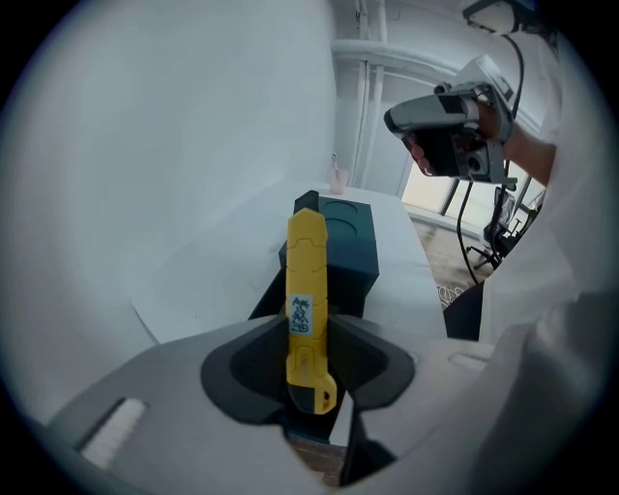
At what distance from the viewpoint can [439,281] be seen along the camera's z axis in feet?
3.735

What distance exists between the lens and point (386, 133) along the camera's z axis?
1157 mm

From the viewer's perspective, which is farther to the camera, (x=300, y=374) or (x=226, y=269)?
(x=226, y=269)

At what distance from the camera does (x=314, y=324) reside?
0.101 meters

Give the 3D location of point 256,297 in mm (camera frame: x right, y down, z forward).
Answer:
(-86, 83, 223)

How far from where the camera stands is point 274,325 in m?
0.089

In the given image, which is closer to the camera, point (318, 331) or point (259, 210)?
point (318, 331)

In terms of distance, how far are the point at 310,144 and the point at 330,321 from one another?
1079 millimetres

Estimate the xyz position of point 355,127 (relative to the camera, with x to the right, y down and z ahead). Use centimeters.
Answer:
(45.5, -119.3, 118.3)

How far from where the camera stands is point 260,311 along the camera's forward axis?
185mm

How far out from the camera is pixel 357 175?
4.836 feet

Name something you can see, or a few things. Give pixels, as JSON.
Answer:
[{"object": "box", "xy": [343, 254]}]

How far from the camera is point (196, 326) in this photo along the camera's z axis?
179 millimetres

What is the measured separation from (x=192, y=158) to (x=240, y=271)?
0.940 ft

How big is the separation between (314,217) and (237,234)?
29.9 centimetres

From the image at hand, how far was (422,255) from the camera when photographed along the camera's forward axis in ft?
0.960

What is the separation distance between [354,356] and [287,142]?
793mm
